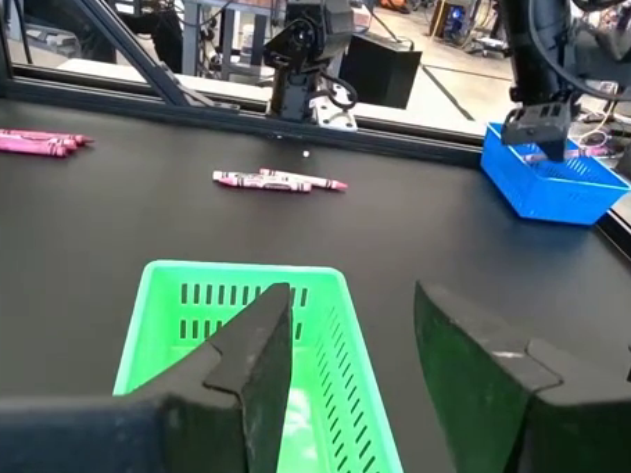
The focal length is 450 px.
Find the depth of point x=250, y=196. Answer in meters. Roughly 0.439 meters
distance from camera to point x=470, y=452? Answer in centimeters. Roughly 7.9 centimeters
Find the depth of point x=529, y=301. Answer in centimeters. Roughly 37.4 centimeters
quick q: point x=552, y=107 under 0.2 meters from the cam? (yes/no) No
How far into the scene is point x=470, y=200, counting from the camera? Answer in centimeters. Roughly 51.1 centimeters
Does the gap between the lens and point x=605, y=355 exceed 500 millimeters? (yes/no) No
